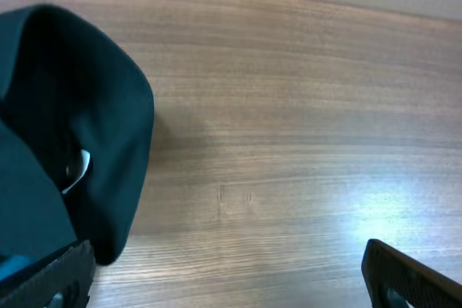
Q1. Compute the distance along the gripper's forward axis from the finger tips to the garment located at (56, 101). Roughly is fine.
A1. The garment located at (56, 101): 11 centimetres.

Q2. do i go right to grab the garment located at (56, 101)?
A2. no

